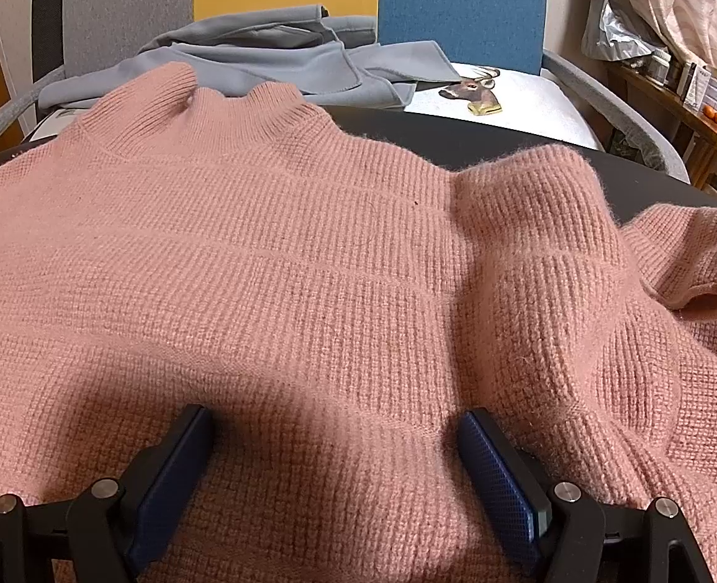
Operator: What's the length of the vector from the pink waffle-knit sweater at column 274, row 277 to the spot at column 45, row 368 (cm)?
Robot: 9.6 cm.
Operator: At what distance from the camera does the crumpled grey-blue garment at column 262, row 53 appear (cm)?
Robot: 55.2 cm.
Operator: What's the z-distance of the spot at column 532, row 46 from the camera (cm)?
Robot: 65.4 cm.
Operator: Let me know the depth of the pink waffle-knit sweater at column 274, row 277. (in cm)
Robot: 14.5 cm.
Operator: Tell me: the spot at column 236, row 347 or the spot at column 301, row 480, which is nearer the camera?
Robot: The spot at column 301, row 480.
